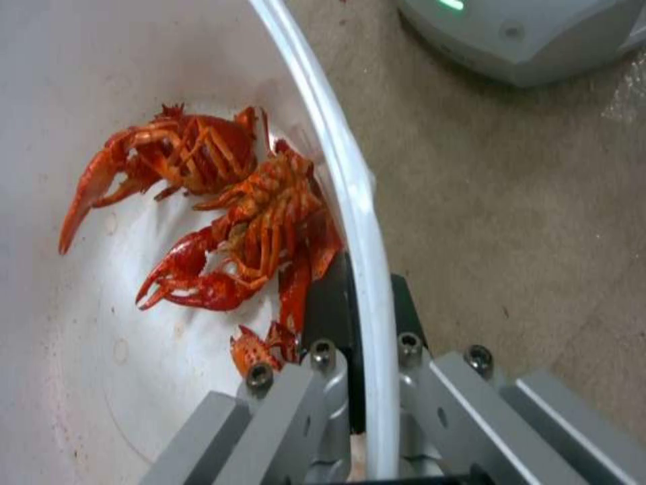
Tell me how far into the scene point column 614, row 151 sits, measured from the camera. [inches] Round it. 22
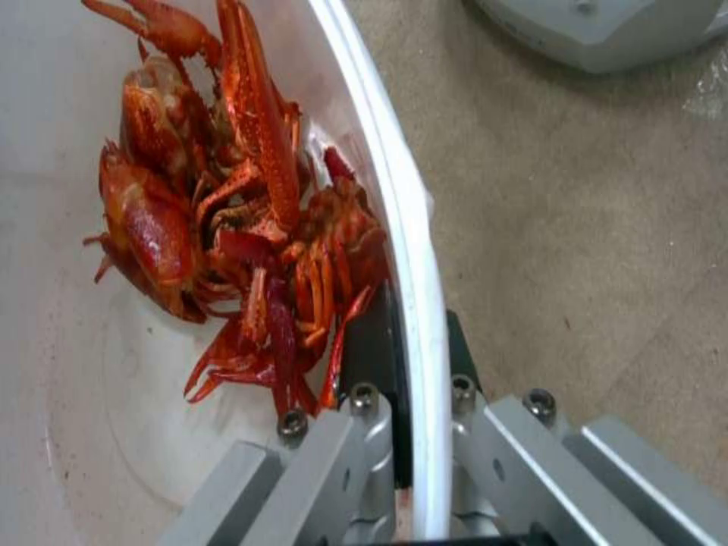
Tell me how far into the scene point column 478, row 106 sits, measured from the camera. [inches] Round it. 27
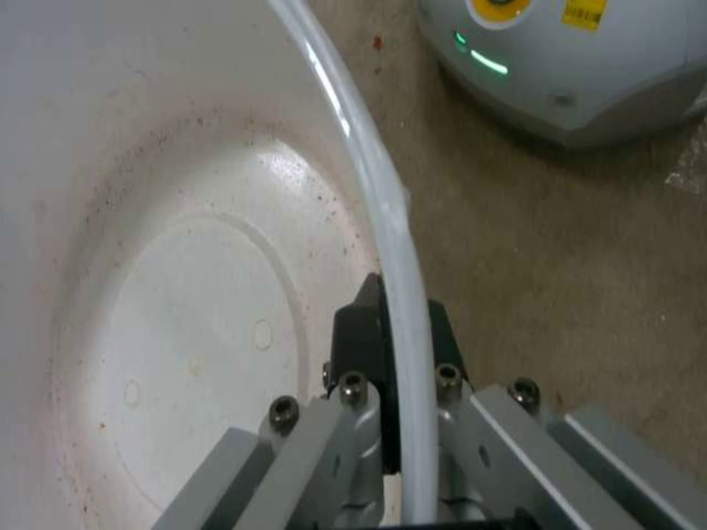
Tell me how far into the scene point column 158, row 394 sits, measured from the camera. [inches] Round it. 8
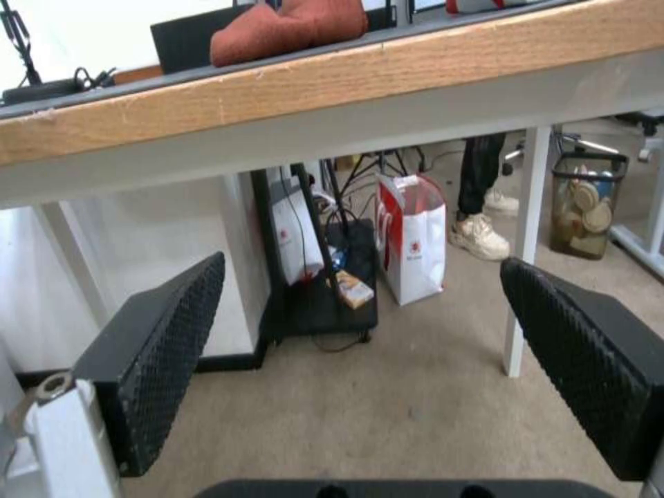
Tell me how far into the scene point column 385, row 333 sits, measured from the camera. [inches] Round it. 47
